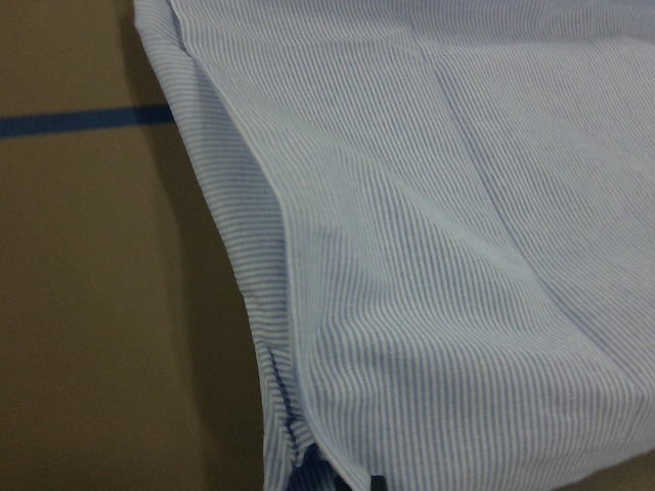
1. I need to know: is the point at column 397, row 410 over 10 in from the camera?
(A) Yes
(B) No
B
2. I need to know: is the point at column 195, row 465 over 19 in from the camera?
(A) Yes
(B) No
B
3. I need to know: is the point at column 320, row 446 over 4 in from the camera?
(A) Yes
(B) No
A
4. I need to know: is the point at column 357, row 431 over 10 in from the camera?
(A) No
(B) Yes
A
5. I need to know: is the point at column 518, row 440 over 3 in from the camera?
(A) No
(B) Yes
B
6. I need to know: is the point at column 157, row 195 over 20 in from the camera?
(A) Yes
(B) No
B
